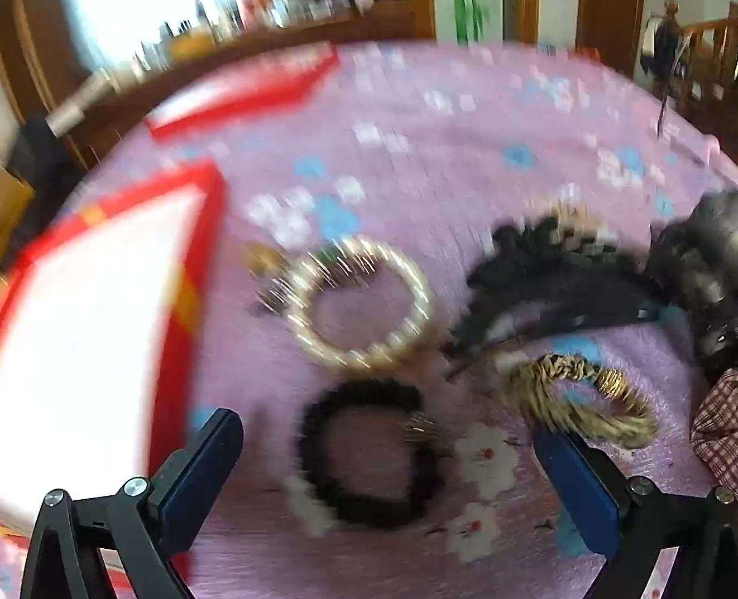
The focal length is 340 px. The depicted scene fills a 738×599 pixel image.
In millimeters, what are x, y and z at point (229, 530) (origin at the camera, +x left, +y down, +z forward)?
(56, 89, 104)

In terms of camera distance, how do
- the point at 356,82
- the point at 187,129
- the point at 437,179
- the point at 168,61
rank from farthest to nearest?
1. the point at 168,61
2. the point at 356,82
3. the point at 187,129
4. the point at 437,179

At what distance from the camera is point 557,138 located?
255 millimetres

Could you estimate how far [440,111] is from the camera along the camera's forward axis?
309mm

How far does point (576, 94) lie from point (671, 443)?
1.479 feet

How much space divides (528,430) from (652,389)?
66 millimetres

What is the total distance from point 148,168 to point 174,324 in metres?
0.331

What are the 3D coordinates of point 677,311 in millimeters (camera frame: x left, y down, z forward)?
(-166, 4, 130)

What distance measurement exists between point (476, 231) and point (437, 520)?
149 millimetres

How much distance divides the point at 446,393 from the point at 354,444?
0.135ft

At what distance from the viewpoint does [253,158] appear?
11.49 inches

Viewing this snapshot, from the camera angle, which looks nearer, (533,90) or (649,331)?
(649,331)

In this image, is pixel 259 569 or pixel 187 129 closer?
pixel 259 569

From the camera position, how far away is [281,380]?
0.145m

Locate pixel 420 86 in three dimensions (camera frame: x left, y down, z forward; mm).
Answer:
(-61, -270, 371)

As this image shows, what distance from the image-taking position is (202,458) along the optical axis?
0.082m

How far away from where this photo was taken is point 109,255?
0.739ft

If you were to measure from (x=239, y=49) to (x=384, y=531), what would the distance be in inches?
35.81

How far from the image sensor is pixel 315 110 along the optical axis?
1.164ft

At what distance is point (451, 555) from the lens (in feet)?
0.296

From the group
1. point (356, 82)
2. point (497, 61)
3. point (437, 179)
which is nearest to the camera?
point (437, 179)

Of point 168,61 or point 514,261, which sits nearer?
point 514,261

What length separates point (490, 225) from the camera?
0.187m
